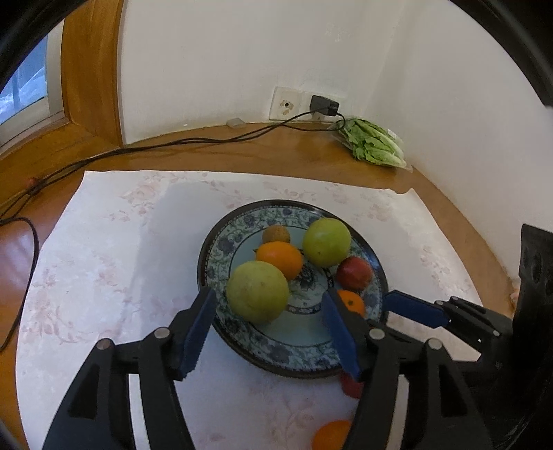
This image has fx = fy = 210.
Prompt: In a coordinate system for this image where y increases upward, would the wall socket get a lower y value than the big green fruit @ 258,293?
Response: No

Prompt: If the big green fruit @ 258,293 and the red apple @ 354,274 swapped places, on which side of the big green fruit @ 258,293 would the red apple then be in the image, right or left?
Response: Left

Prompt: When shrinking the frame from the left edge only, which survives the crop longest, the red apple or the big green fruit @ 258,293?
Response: The red apple

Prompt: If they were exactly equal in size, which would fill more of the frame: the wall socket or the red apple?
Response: The red apple

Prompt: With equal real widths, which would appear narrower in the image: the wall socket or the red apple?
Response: The wall socket

